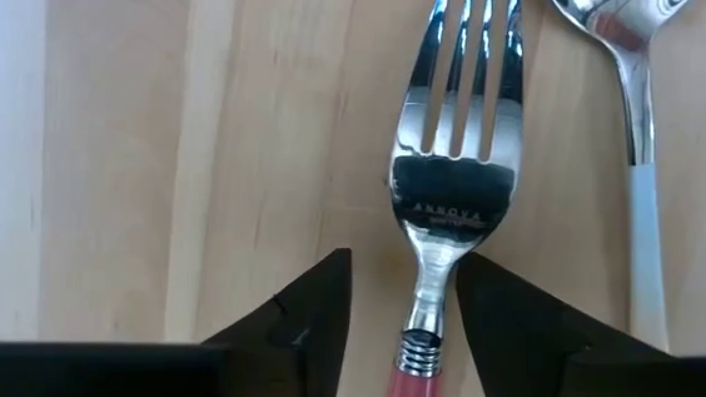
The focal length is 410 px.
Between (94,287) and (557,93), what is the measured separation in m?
0.151

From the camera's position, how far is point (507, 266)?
3.94 inches

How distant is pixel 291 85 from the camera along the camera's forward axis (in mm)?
114

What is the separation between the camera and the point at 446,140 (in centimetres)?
9.2

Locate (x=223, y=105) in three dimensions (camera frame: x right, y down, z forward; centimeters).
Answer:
(-3.8, -2.7, 11.9)

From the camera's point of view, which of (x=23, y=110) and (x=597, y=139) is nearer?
(x=597, y=139)

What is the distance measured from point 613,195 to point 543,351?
5.3 centimetres

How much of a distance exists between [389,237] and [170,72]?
0.081 metres

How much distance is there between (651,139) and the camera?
0.091 meters

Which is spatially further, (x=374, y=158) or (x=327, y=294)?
(x=374, y=158)

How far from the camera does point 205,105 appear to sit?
121 mm

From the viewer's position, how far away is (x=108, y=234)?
0.133 meters

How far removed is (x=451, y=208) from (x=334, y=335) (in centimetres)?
3.8

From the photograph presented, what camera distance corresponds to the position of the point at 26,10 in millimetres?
132

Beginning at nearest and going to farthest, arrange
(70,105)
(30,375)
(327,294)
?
1. (30,375)
2. (327,294)
3. (70,105)

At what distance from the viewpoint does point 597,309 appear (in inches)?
3.81

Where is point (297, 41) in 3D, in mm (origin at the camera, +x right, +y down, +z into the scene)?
(-15, -43, 112)
